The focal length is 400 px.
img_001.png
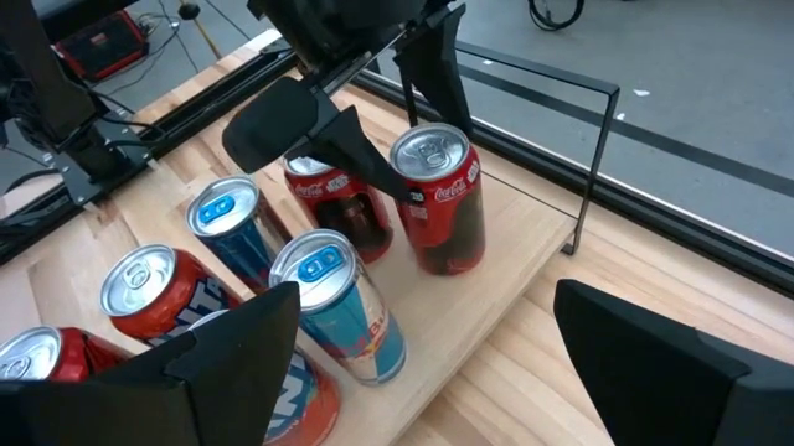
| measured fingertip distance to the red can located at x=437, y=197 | 164 mm. |
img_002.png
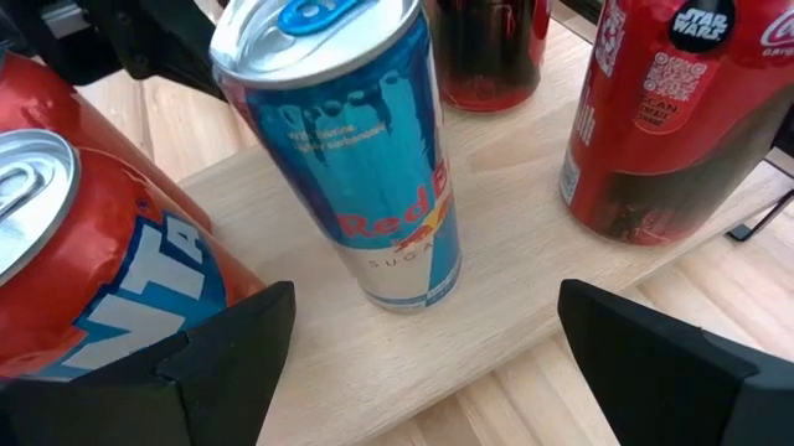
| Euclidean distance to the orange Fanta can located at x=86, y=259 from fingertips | 84 mm. |
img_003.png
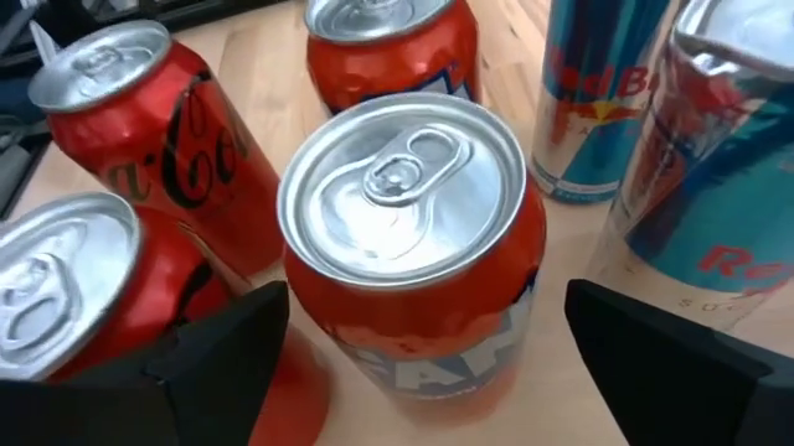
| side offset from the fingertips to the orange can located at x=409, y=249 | 7 mm to the left. |
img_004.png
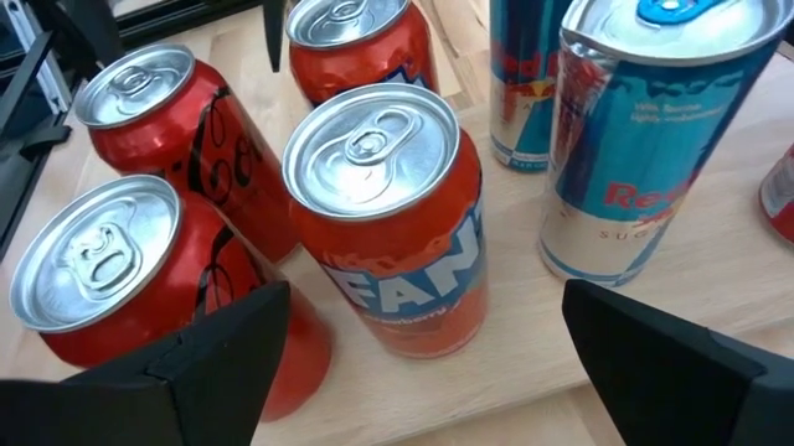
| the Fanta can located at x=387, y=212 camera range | 111 mm. |
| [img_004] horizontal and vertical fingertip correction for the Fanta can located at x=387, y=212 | 12 mm to the left, then 20 mm up. |
